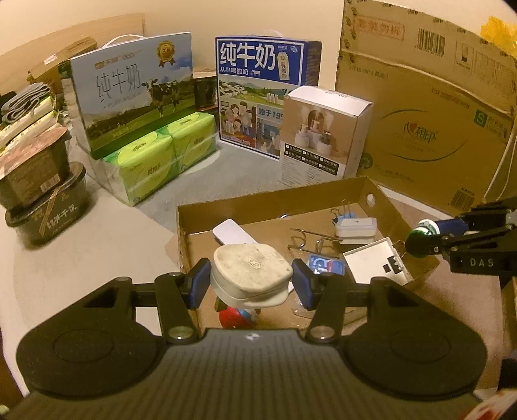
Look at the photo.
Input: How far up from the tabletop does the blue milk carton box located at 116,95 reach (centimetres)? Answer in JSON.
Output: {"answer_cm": 28.3}
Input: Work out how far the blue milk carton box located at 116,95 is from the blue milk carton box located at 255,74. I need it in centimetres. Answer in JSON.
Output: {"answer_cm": 28.4}
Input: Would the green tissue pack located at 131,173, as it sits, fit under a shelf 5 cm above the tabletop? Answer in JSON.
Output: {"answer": false}
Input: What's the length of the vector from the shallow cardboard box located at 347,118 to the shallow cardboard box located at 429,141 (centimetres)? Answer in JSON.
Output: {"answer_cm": 20.9}
